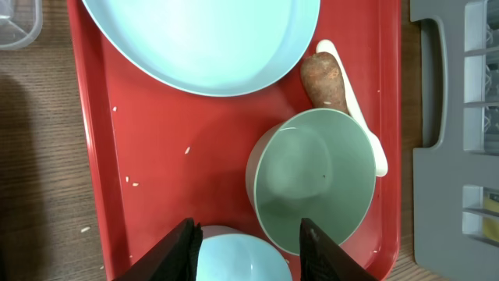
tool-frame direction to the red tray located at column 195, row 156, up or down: Down
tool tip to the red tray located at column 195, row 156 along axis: 0.109 m
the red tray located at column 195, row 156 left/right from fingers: Left by 0.044 m
